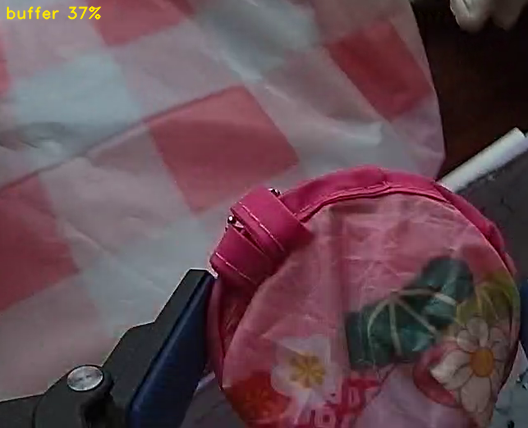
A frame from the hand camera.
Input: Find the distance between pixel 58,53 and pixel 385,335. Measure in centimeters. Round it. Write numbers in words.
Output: Twenty-four centimetres
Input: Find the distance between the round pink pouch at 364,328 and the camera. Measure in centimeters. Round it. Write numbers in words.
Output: Ten centimetres
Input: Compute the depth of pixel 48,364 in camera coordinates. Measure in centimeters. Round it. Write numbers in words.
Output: Nineteen centimetres
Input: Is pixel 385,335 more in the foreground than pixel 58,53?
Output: Yes
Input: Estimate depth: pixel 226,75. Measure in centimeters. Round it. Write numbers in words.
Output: Twenty-six centimetres
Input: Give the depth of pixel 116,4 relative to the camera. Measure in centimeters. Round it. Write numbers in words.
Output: Twenty-seven centimetres
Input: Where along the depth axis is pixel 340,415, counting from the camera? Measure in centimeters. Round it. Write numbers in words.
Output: Ten centimetres
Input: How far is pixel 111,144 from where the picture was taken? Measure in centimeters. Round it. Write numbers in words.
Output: Twenty-three centimetres
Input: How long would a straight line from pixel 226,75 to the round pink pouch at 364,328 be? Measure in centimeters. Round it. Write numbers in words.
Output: Nineteen centimetres
